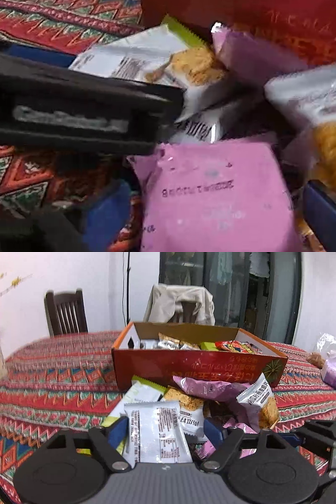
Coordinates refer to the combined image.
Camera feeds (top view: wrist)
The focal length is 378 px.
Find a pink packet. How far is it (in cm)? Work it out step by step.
Location: (218, 214)
Endpoints: (142, 220), (294, 214)
Apparent span = sqrt((294 - 142)^2 + (220 - 214)^2) = 152 px
Real span: about 6.3 cm
Distance from the camera = focal length * real span / apparent span = 378 * 6.3 / 152 = 15.7 cm
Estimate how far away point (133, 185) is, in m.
0.188
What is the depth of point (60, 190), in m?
0.184
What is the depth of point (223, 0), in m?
0.273
